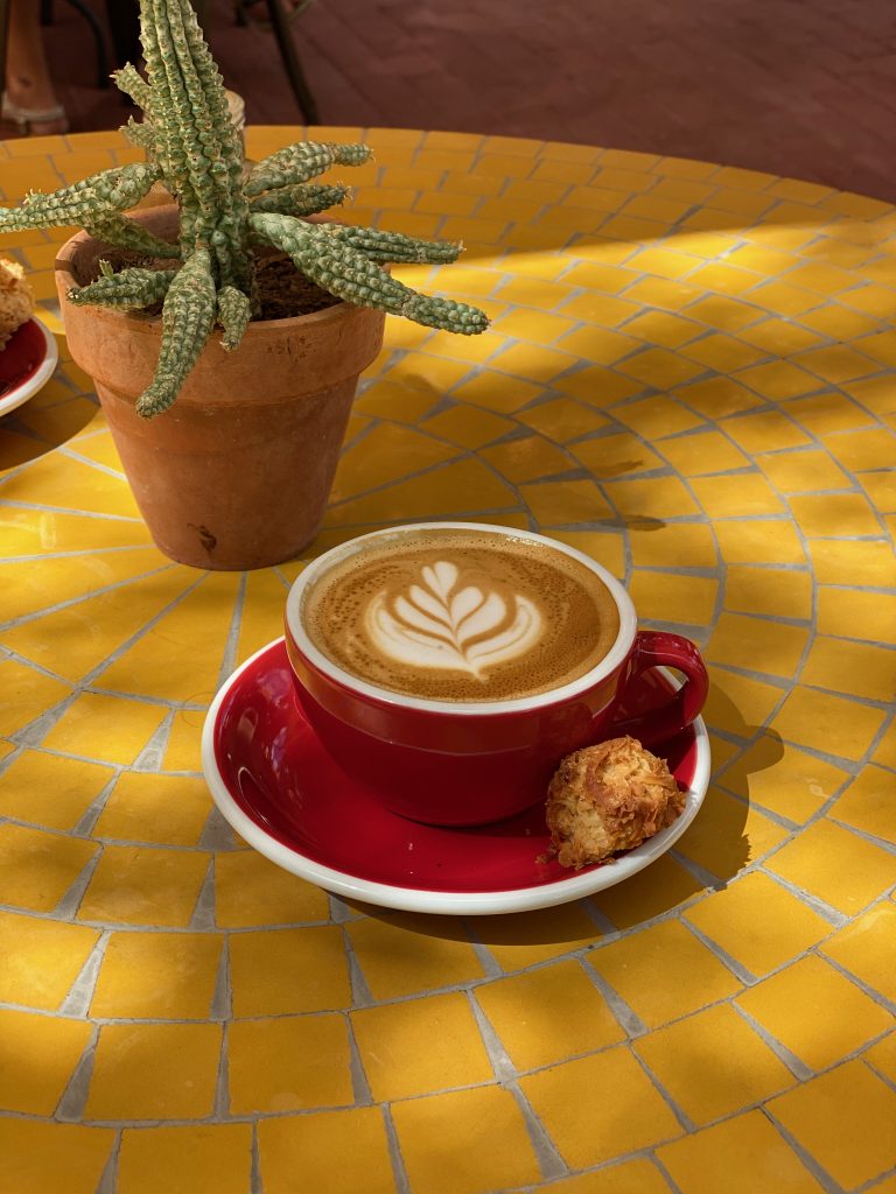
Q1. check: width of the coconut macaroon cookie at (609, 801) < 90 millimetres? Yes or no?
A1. Yes.

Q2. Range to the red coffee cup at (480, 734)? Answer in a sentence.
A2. The camera is separated from the red coffee cup at (480, 734) by 581 millimetres.

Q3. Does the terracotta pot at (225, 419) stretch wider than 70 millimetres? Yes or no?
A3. Yes.

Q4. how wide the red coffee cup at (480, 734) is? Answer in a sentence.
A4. Measured across, the red coffee cup at (480, 734) comes to 118 millimetres.

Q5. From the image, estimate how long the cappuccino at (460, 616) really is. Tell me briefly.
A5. Along its longest axis, the cappuccino at (460, 616) measures 99 millimetres.

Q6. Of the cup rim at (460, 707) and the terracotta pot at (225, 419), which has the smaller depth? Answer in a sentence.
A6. In the comparison between the cup rim at (460, 707) and the terracotta pot at (225, 419), the closer to the camera is the cup rim.

